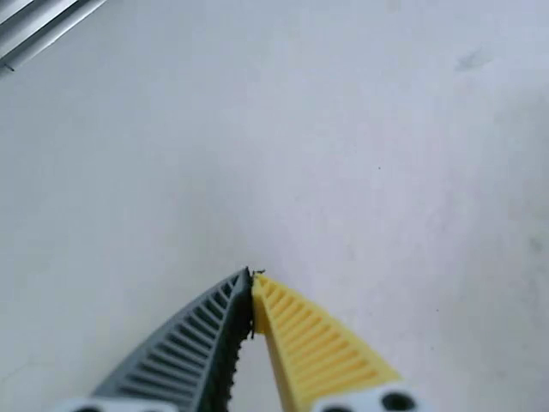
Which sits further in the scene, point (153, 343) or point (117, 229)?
point (117, 229)

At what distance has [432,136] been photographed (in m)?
0.227

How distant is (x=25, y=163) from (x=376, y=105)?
267 mm

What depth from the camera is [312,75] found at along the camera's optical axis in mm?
277

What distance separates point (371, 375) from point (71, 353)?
7.48 inches

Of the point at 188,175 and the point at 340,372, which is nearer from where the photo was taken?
the point at 340,372

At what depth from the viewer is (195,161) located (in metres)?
0.263

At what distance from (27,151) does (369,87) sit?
0.875 feet

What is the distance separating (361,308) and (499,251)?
0.071 m

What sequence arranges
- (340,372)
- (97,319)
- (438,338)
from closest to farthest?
(340,372) → (438,338) → (97,319)

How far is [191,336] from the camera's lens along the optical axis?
0.322 ft

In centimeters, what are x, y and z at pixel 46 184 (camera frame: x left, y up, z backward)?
(16.8, 1.8, -28.5)

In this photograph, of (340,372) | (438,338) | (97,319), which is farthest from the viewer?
(97,319)

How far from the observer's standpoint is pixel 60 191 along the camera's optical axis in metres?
0.278

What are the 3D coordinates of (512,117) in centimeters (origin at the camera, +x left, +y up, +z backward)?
(-13.5, 5.2, -22.1)

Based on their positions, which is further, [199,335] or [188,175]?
[188,175]

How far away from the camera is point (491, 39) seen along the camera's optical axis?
25.2 centimetres

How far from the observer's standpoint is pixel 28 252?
0.256m

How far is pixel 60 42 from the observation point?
38.2 cm

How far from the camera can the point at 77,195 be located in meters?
0.272

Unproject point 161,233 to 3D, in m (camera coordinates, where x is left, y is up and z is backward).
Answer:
(0.070, -0.015, -0.239)

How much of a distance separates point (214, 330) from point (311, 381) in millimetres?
30

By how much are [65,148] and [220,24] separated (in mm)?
165
